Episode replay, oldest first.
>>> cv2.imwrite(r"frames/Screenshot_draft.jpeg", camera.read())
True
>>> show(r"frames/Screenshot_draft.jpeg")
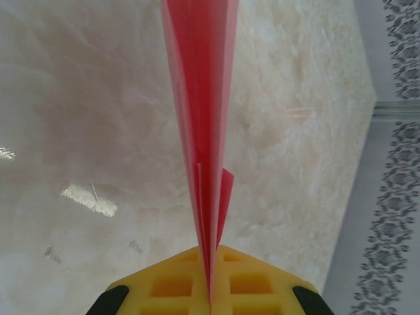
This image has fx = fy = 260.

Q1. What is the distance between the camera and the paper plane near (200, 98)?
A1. 2.8in

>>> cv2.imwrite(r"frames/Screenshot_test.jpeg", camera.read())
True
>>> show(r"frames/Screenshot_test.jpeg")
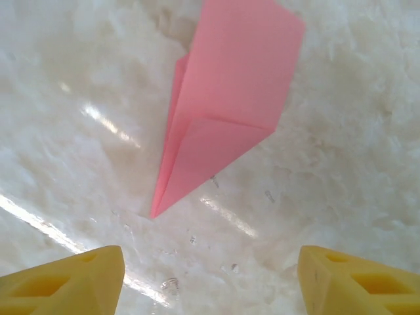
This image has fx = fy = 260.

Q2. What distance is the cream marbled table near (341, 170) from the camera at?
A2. 9.9in

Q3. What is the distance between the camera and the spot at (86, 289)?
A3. 2.7in

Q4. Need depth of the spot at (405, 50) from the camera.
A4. 10.4in

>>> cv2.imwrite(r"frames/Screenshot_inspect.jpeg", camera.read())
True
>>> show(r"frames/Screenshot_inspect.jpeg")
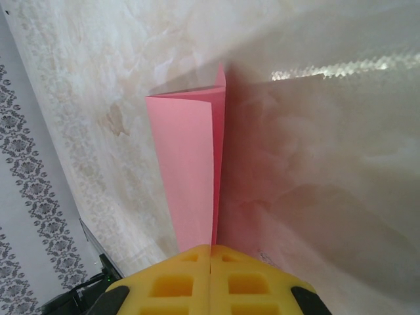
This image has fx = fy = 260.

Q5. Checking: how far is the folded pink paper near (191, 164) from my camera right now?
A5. 5.0in

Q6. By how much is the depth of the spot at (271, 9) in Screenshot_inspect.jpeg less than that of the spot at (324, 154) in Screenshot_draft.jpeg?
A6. 13.4in

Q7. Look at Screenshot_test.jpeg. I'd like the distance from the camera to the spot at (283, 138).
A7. 9.3in

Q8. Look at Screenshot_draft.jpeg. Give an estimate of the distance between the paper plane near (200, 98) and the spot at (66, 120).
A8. 4.1in

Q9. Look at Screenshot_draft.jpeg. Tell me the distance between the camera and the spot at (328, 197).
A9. 18.0in

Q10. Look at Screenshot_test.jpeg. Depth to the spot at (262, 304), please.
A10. 9.3in

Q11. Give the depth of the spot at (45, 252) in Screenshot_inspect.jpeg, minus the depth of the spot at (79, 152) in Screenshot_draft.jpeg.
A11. 22.0in

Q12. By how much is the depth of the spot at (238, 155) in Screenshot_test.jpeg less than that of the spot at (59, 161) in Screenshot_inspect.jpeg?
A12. 15.3in

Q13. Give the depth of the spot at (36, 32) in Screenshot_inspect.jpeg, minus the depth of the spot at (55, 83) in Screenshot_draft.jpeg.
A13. 8.0in

